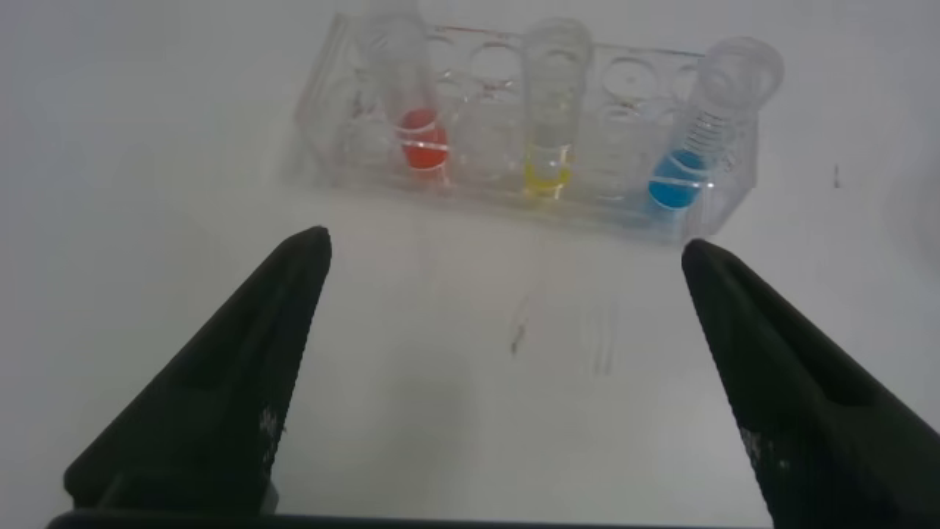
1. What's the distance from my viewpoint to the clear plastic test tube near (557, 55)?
21.1 cm
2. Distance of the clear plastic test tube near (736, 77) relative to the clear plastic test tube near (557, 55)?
7.4 cm
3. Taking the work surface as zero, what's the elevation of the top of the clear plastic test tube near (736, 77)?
11.8 cm
